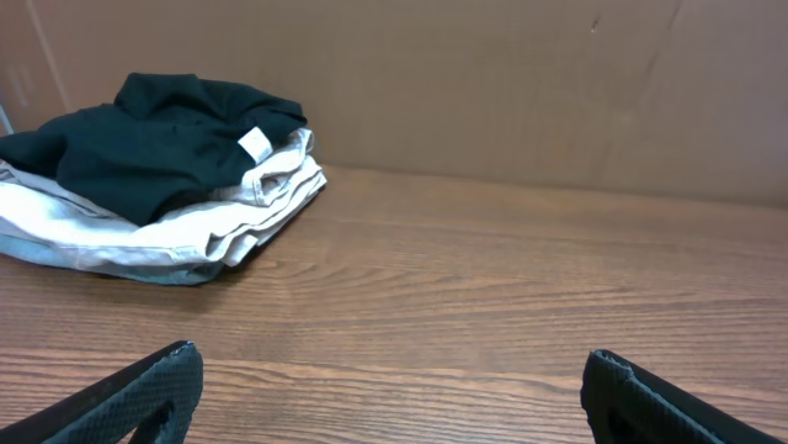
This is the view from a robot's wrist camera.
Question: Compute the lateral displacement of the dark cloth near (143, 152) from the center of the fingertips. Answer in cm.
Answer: Looks like 21.4 cm to the left.

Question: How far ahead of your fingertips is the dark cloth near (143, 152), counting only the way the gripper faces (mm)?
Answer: The dark cloth near (143, 152) is 257 mm ahead.

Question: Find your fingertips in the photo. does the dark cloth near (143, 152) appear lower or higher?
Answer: The dark cloth near (143, 152) is higher in the photo.

